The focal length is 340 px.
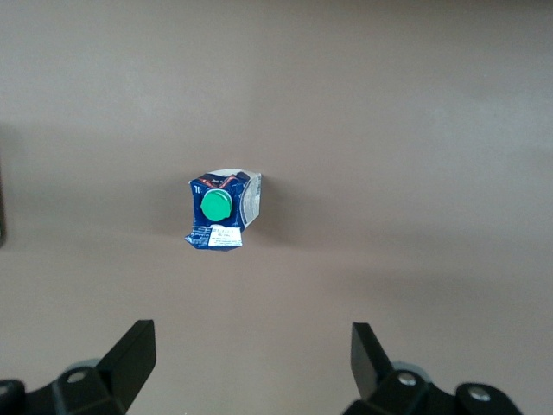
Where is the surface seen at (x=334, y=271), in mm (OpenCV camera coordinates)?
(96, 107, 570)

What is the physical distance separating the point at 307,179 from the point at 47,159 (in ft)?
1.419

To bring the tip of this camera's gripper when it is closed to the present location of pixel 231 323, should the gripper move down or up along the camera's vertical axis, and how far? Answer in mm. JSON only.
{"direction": "down", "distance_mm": 145}

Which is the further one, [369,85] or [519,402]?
[519,402]

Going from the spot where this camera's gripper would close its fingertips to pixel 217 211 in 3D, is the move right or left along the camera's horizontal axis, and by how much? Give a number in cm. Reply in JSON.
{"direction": "left", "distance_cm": 5.4}

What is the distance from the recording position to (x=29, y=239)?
0.576m

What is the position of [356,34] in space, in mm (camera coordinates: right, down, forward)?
(117, -264, 502)

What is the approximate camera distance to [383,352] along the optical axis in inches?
4.97

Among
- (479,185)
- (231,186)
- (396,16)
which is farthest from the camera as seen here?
(479,185)

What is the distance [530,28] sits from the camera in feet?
1.622

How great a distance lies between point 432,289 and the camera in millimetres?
571

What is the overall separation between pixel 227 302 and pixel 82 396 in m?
0.500

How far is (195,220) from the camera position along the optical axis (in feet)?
1.205

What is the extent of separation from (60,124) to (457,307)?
0.733 m

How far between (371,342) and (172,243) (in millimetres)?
495

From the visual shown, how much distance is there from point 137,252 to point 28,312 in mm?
241

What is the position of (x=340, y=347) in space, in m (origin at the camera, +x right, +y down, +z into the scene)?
(0.111, 0.247, 0.595)

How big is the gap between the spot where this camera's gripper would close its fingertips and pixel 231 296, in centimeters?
43.6

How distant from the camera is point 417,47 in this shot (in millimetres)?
503

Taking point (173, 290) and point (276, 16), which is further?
point (173, 290)

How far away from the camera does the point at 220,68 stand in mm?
517

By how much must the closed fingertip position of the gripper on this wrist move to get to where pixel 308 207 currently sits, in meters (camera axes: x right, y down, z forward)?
(0.059, -0.061, 0.388)

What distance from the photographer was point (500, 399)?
0.302ft

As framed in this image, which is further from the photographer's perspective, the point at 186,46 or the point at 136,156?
the point at 136,156

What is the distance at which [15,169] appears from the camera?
0.555m

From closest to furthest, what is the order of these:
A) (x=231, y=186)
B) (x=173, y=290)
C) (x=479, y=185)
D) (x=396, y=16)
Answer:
(x=231, y=186) → (x=396, y=16) → (x=479, y=185) → (x=173, y=290)

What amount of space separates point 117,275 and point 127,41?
0.386 m
